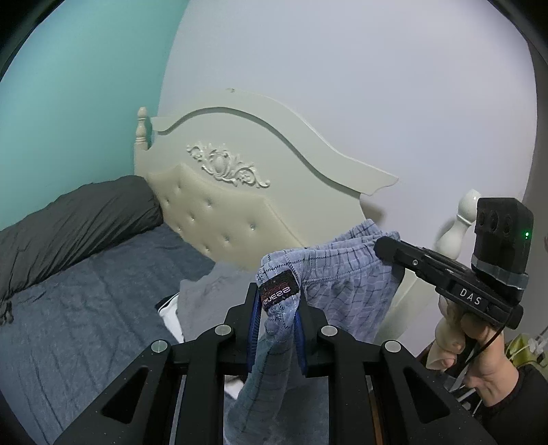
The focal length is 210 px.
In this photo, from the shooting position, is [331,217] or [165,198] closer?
[331,217]

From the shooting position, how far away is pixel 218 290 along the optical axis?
40.9cm

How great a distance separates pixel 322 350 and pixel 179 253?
826 mm

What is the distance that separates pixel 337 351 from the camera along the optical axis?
0.215ft

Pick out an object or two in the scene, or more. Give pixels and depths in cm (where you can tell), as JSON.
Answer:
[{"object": "dark grey duvet", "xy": [69, 219]}, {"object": "dark label", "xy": [279, 290]}, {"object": "blue-grey quilted cover", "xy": [86, 308]}, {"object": "cream tufted headboard", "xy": [219, 209], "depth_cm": 67.0}]

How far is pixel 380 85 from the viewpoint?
1.251 ft

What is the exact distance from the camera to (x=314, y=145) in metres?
0.436

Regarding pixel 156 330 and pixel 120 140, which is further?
pixel 120 140

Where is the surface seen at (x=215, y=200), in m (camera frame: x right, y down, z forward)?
(-0.189, -0.107, 0.667)

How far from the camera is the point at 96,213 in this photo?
63.7cm

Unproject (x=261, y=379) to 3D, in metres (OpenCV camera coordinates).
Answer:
(-0.007, 0.081, 0.097)

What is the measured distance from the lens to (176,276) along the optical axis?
703 millimetres

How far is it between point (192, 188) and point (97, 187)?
20.11 inches

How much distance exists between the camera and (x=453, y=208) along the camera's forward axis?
1.255ft

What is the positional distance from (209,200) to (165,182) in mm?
304

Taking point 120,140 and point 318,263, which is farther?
point 120,140

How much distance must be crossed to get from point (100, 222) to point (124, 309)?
38.2 centimetres

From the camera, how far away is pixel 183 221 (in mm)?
819
